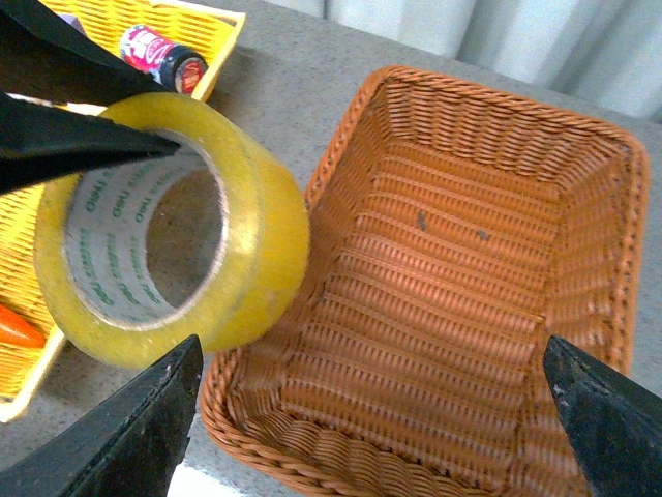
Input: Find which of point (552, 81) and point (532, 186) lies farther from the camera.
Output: point (552, 81)
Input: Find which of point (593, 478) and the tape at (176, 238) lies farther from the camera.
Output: tape at (176, 238)
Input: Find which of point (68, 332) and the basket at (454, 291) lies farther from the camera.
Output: basket at (454, 291)
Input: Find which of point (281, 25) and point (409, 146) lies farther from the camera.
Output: point (281, 25)
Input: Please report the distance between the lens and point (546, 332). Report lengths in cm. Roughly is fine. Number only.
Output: 32
